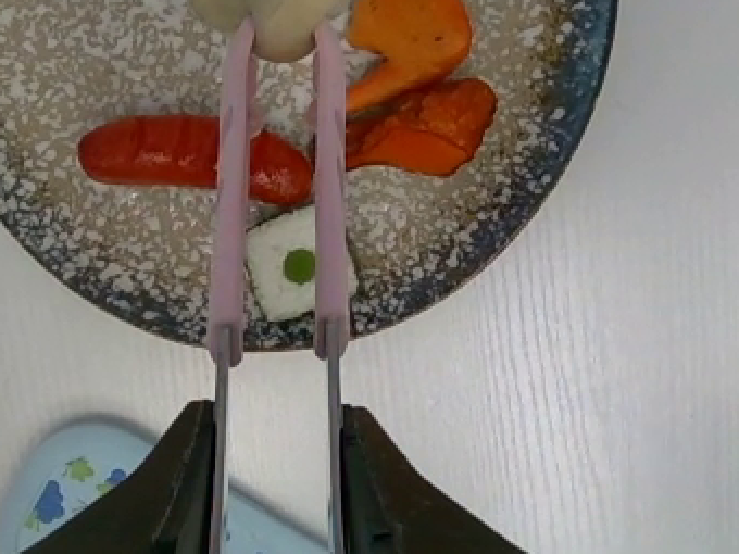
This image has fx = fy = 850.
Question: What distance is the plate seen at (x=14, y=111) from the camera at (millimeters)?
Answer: About 346 millimeters from the camera.

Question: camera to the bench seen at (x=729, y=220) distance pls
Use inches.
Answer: Estimated at 14.1 inches.

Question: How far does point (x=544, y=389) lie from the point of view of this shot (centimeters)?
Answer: Maybe 36.8 centimeters.

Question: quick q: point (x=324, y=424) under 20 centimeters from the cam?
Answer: no

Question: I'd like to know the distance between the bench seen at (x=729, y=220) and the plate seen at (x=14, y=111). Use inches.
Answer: My estimate is 11.8 inches.

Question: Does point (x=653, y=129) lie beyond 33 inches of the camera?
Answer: no

